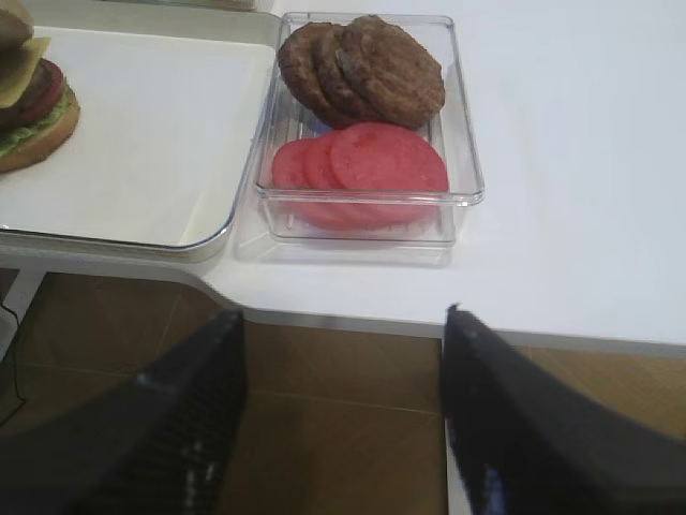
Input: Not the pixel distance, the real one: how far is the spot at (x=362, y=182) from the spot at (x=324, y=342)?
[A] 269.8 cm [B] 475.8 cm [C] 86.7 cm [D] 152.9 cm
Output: C
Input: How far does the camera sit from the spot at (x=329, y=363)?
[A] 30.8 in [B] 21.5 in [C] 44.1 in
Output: C
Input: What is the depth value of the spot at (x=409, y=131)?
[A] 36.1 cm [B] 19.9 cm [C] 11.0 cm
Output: A
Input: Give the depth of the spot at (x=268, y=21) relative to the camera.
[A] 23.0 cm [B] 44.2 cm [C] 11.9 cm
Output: B
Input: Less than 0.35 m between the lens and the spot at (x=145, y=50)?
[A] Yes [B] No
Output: B
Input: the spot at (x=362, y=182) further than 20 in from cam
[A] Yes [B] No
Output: B
